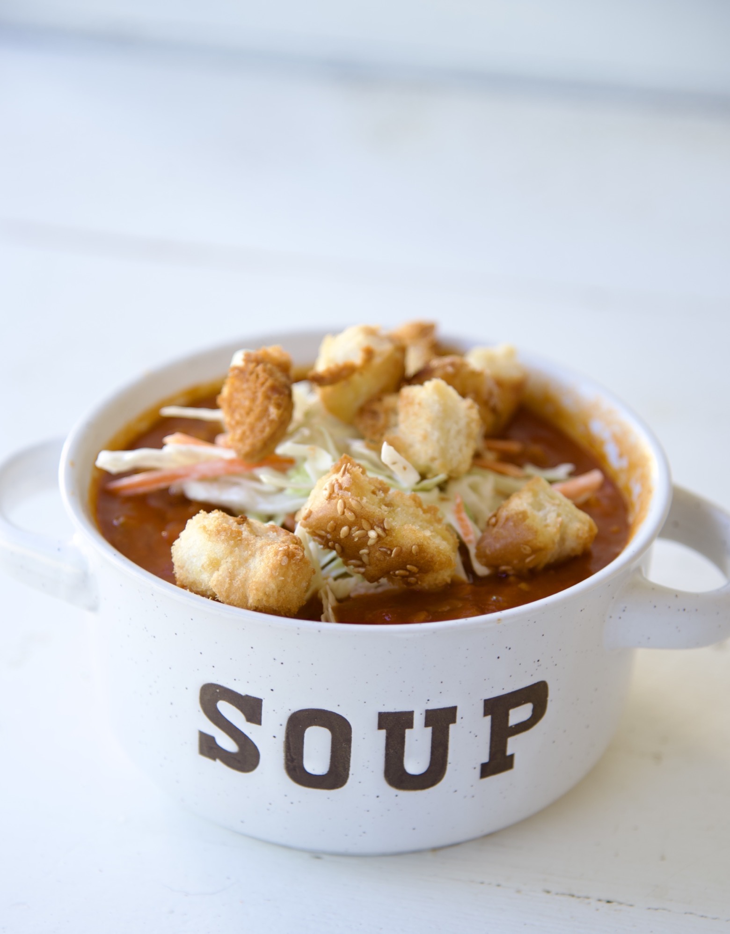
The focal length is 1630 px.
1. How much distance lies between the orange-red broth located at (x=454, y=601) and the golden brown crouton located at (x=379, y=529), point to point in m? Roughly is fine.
0.02
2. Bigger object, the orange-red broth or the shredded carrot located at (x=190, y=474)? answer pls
orange-red broth
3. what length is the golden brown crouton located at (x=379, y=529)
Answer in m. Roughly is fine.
0.03
